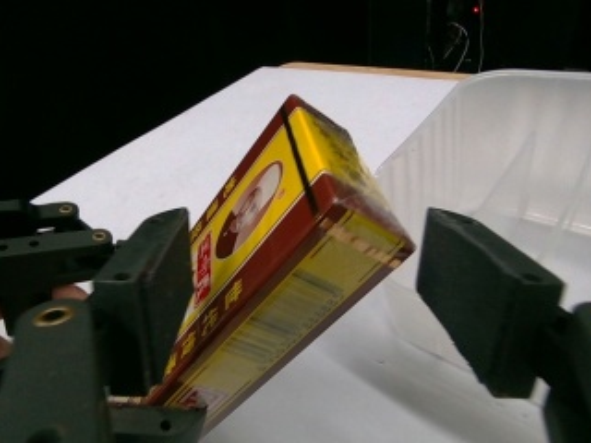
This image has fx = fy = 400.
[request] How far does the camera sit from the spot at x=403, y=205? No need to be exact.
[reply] 0.21 m or so.
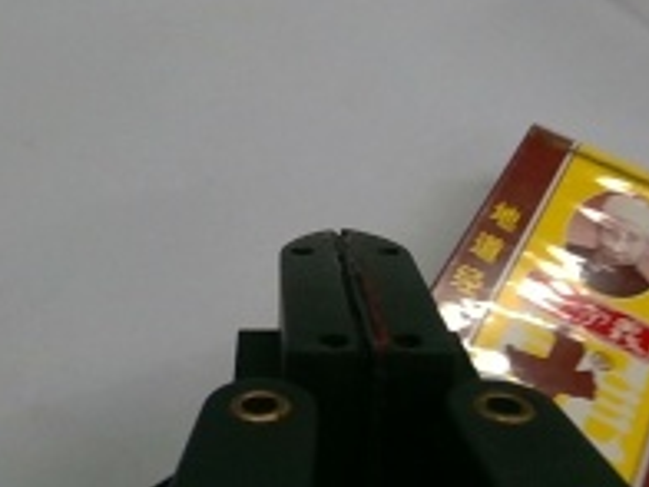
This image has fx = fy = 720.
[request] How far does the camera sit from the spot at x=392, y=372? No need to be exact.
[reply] 0.08 m or so.
